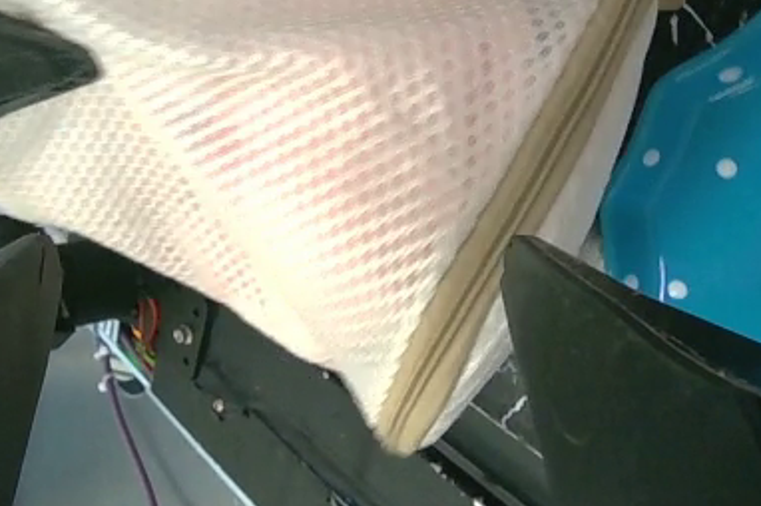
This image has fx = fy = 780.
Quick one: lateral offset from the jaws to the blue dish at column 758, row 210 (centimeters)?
right 17.2 cm
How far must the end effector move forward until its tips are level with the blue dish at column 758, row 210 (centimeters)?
8.0 cm
